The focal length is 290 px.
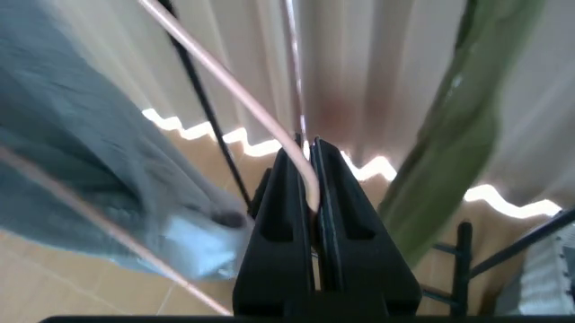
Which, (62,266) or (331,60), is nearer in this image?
(331,60)

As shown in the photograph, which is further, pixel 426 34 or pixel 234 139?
pixel 234 139

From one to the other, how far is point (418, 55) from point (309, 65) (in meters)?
0.255

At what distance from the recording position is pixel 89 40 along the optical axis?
87.3 cm

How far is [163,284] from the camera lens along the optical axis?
1043 millimetres

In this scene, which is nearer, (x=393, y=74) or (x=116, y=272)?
(x=393, y=74)

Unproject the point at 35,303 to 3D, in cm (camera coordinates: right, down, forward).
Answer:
(-92.7, 53.1, 106.7)

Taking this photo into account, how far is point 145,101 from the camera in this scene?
3.635 ft

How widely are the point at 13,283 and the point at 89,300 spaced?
1.137ft

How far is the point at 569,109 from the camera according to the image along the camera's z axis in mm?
651

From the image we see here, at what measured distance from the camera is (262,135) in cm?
110.4

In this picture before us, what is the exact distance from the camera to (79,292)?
106.6 cm

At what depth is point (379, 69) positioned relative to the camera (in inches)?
27.82

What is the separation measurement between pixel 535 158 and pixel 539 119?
0.169 m

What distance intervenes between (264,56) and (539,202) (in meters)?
1.013

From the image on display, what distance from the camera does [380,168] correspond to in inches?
41.25

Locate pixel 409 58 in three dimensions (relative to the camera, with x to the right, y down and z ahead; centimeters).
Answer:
(28.6, -23.6, 65.7)

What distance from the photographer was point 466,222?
103.7 centimetres

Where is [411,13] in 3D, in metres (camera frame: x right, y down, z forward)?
(0.255, -0.297, 0.570)

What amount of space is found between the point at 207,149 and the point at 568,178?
1.226m

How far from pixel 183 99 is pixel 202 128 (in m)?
0.183
